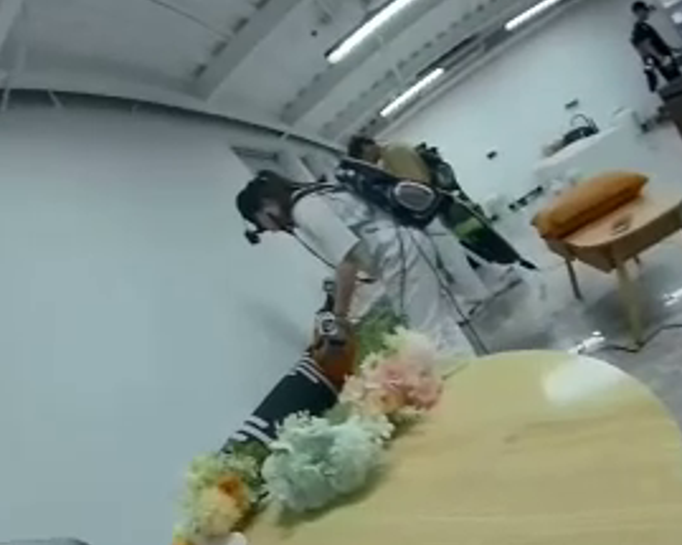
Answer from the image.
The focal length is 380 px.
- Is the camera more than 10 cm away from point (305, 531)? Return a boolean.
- true
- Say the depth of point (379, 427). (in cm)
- 37 cm
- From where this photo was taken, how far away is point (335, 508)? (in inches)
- 13 in
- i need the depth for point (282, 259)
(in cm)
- 285 cm
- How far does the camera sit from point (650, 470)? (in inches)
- 7 in
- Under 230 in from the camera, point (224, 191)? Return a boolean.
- true
